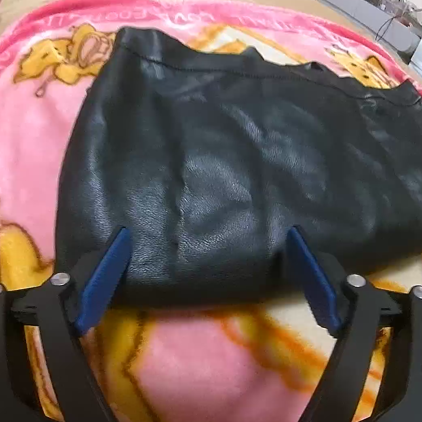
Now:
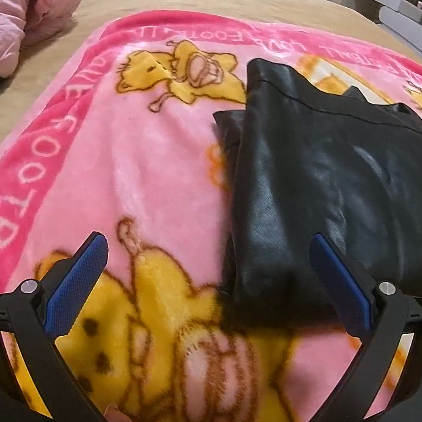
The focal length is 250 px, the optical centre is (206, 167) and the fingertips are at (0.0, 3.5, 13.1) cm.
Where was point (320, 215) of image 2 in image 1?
[156, 182]
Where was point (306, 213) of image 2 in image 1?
[137, 181]
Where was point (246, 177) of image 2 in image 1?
[74, 146]
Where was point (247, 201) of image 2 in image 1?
[69, 171]
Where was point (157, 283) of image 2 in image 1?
[8, 257]
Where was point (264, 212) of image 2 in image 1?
[83, 181]
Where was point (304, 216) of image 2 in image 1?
[135, 184]
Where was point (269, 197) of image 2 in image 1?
[90, 165]
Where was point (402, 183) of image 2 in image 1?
[287, 141]
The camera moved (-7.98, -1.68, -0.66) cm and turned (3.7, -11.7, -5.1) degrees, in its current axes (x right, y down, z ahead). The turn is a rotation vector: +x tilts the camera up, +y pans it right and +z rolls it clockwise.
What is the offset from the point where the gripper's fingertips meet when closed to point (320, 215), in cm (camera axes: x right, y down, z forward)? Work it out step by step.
Same point in image 1: (156, 182)
Lens distortion: too large to triangulate
Depth ≈ 15.7 cm
Right of the camera ≈ 7.8 cm
Down from the camera ≈ 3.3 cm
From the fingertips = (right, down, depth) - fingertips = (7.8, 3.3, 15.7) - (0.0, 3.5, 13.1) = (7.8, -0.2, 2.6) cm
Is that point where the fingertips would close? no
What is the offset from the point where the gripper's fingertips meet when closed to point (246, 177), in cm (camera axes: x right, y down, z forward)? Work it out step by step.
Same point in image 1: (74, 146)
Lens distortion: too large to triangulate
Depth ≈ 16.6 cm
Right of the camera = (x - centre x) × depth / focal length = (246 - 206) × 16.6 / 250 = 2.7 cm
Down from the camera = (y - centre y) × depth / focal length = (177 - 167) × 16.6 / 250 = 0.7 cm
From the fingertips = (right, down, depth) - fingertips = (2.7, 0.7, 16.6) - (0.0, 3.5, 13.1) = (2.7, -2.8, 3.5) cm
Is that point where the fingertips would close? no
